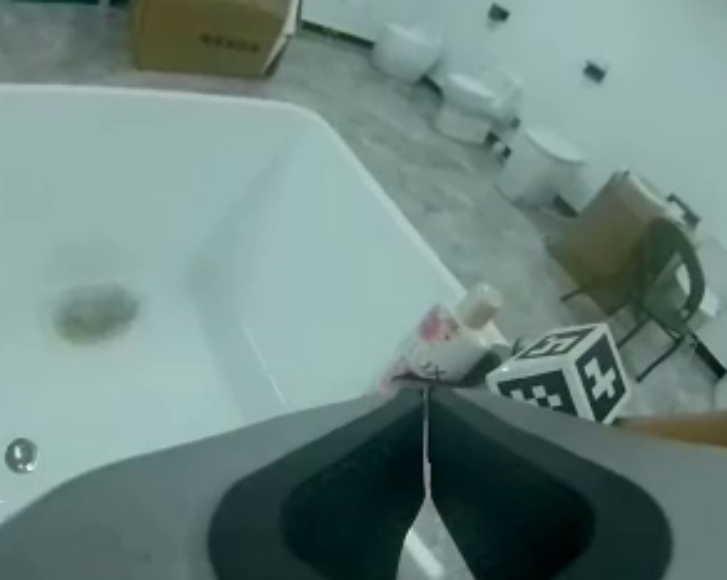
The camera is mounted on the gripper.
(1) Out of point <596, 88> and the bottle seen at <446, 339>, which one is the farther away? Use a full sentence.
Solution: Between point <596, 88> and the bottle seen at <446, 339>, the greater distance from the camera belongs to point <596, 88>.
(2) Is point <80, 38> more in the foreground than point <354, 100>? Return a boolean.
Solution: true
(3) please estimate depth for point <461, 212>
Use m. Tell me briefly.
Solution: Point <461, 212> is at a depth of 2.06 m.
